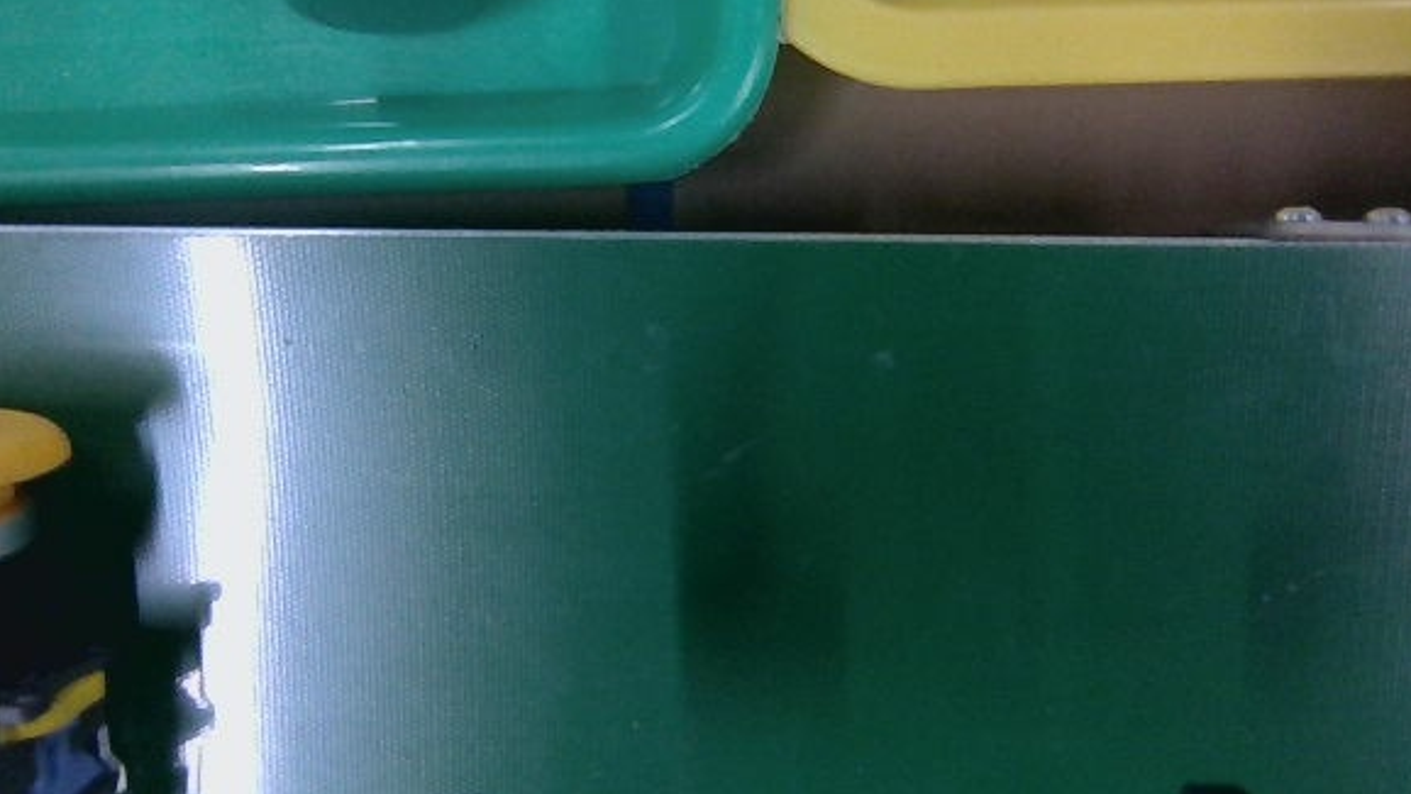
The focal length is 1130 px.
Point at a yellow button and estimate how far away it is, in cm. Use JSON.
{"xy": [8, 445], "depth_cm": 17.0}
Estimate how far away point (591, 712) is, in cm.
18.9
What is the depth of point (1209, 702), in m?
0.19
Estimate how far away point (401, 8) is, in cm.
22.0
